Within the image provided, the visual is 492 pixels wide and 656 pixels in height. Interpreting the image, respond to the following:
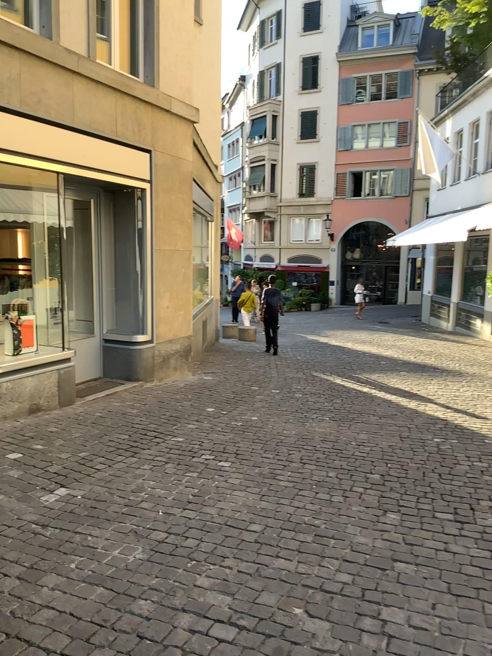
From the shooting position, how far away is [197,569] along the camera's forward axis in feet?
8.40

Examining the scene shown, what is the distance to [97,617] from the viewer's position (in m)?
2.19

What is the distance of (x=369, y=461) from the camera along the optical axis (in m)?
4.16

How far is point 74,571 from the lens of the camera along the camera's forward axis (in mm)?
2516

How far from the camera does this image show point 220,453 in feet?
14.0

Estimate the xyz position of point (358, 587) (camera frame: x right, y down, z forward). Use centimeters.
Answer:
(51, 119, 243)

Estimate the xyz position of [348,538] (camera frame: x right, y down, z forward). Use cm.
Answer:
(55, 116, 290)

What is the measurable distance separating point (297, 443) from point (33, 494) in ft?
6.99

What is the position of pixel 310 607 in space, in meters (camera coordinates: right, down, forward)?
(0.27, 1.20, 2.28)

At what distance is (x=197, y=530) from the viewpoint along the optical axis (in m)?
2.95

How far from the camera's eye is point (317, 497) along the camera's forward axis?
345 centimetres

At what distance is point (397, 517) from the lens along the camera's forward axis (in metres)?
3.17

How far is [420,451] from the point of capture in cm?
442

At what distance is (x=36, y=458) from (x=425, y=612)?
9.48 ft
